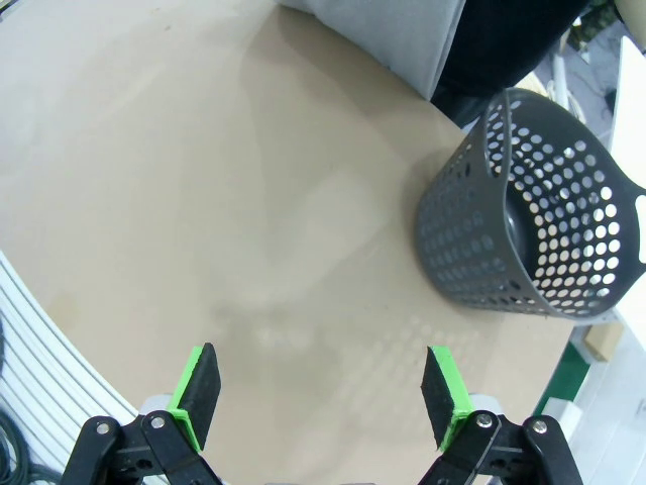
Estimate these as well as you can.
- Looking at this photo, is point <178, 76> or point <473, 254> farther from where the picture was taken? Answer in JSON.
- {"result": "point <178, 76>"}
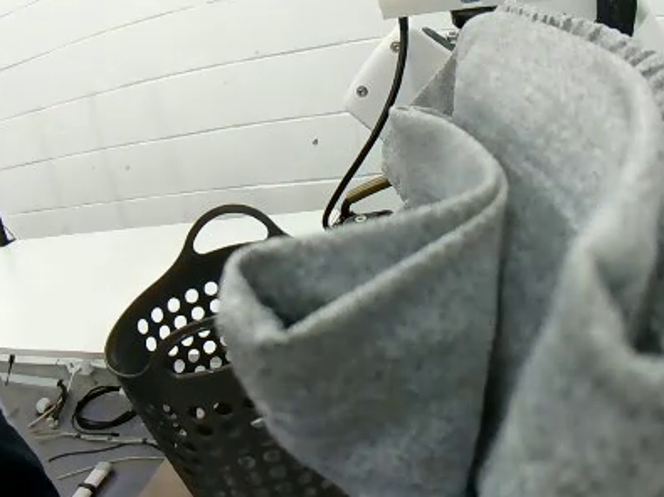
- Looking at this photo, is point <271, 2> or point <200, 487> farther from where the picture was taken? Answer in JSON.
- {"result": "point <271, 2>"}
